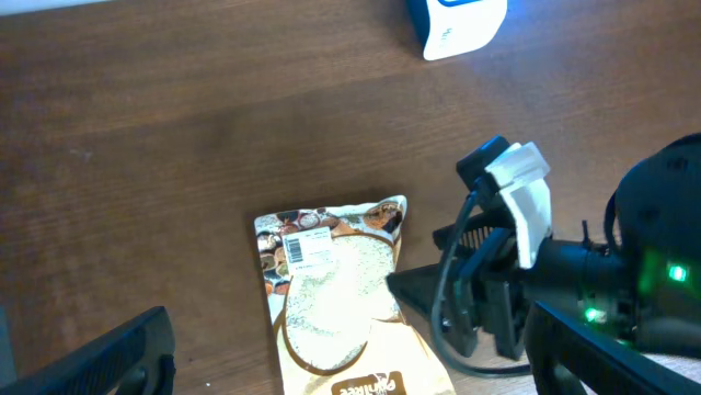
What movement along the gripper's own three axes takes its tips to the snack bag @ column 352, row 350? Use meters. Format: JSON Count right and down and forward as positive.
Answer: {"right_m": 0.000, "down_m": 0.209, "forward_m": 0.171}
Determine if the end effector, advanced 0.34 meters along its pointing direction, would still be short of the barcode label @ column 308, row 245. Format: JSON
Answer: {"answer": false}
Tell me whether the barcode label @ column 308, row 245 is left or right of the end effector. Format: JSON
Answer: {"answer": "left"}
